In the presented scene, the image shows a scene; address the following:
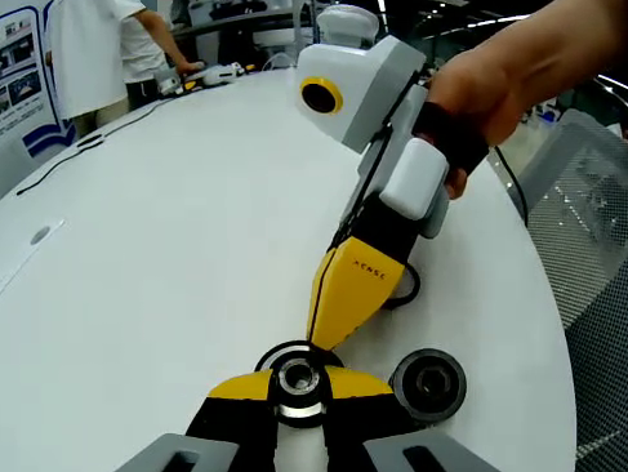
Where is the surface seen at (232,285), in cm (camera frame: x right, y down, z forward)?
(-5.7, 3.5, 18.6)

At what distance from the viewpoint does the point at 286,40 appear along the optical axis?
213.8 cm

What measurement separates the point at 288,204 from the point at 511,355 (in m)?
0.23

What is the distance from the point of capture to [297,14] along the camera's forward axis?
160.4 cm

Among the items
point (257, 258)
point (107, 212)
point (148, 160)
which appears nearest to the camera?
point (257, 258)

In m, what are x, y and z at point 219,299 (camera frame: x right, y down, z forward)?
(-0.064, 0.044, 0.176)

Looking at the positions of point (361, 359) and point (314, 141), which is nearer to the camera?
point (361, 359)

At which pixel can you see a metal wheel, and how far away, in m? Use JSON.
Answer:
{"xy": [299, 381], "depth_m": 0.122}

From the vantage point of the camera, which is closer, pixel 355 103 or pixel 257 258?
pixel 355 103

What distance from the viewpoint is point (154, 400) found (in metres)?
0.12

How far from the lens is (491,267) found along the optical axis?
0.19m

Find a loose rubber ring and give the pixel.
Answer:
[402, 293]

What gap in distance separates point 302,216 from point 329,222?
0.03 metres

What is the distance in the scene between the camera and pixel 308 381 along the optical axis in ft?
0.40

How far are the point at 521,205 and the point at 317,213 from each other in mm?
260

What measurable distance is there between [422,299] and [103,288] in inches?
9.94

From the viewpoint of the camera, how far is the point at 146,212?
26.2 centimetres

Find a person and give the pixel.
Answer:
(115, 26)

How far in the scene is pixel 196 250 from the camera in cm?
21.4

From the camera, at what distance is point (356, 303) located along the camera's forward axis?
0.11 m
